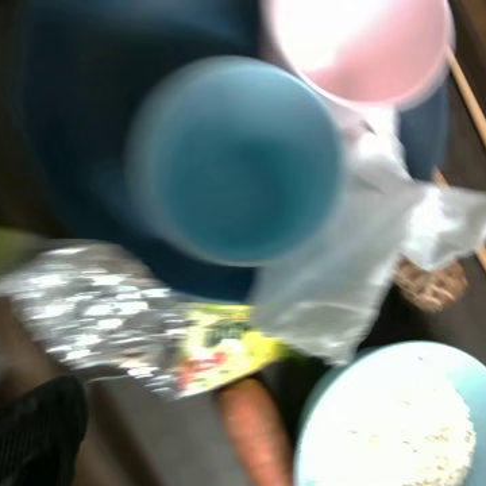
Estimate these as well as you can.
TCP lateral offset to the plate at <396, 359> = 5 cm right
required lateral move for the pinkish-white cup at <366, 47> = right
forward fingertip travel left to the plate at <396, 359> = 11 cm
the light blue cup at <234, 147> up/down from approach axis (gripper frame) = 3 cm up
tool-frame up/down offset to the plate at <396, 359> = 8 cm down
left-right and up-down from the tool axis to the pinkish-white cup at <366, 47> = 3 cm right; 7 cm up
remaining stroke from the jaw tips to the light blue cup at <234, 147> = 10 cm
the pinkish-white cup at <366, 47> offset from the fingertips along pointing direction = 14 cm
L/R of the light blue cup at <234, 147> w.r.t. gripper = left
